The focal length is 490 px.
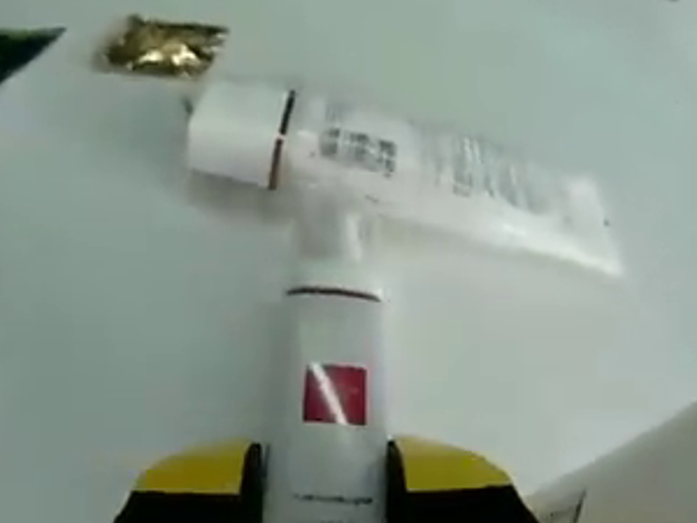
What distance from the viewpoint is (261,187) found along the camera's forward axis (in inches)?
7.47

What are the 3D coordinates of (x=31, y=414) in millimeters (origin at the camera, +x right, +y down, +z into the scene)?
(-92, 47, 118)

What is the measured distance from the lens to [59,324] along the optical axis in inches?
5.39

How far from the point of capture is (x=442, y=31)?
1.045 ft

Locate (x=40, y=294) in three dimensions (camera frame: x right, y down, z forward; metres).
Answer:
(-0.102, 0.012, 0.141)

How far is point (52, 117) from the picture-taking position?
192 millimetres

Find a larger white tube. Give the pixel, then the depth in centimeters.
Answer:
(391, 170), 17.4 centimeters

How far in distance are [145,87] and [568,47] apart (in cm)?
33.8

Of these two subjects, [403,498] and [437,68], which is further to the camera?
[437,68]

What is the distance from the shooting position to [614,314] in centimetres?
18.7

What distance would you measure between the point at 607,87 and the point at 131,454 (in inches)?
15.21

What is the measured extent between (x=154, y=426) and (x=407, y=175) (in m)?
0.12

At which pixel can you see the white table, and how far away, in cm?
(56, 368), 12.8 cm

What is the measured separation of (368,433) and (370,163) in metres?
0.10

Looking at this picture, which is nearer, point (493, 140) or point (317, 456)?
point (317, 456)

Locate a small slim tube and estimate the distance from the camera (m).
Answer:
(333,426), 0.111 m

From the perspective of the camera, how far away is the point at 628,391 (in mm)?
166

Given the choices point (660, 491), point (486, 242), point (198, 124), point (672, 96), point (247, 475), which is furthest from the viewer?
point (672, 96)

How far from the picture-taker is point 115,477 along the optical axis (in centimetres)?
11.5

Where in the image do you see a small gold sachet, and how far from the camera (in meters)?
[163,45], 0.238 meters

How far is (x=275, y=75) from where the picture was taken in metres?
0.24
